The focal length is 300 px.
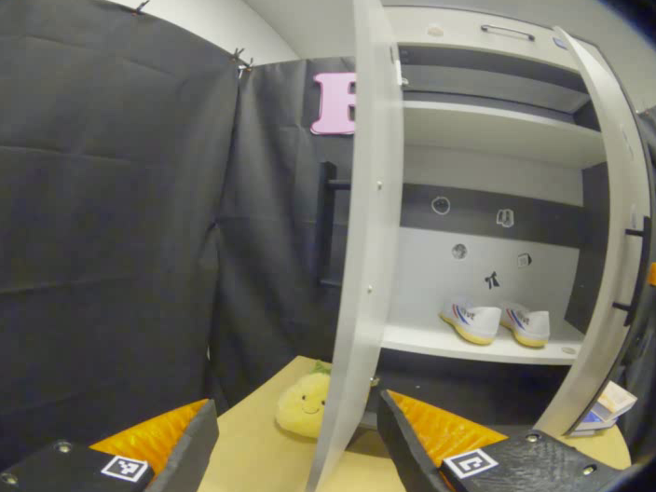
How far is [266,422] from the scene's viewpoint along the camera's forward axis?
0.657 meters

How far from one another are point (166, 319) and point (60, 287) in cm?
40.7

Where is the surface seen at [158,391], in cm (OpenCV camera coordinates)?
(-59.6, 60.3, 82.5)

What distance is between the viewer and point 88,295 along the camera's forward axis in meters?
0.617

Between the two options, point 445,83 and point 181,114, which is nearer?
point 445,83

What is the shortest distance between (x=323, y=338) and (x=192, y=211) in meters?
0.724

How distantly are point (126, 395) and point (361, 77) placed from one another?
3.645 feet

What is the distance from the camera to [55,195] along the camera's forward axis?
511 millimetres

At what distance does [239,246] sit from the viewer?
1.117 meters

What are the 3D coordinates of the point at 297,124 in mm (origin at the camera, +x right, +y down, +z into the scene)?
(-108, -543, 1076)

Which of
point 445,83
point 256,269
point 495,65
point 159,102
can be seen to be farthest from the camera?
point 256,269

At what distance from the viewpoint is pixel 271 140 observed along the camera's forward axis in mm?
1105

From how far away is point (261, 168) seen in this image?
1085 millimetres

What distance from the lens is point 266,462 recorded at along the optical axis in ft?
1.634

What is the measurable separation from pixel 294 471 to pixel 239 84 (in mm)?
1629

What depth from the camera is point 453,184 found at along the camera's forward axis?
2.353 feet

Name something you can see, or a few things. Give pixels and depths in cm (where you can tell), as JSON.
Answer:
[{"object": "yellow plush toy", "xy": [304, 401], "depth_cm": 62.8}, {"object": "shoe cabinet", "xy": [490, 129], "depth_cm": 50.7}, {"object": "small box", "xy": [607, 407]}]

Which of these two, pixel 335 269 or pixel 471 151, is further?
pixel 335 269
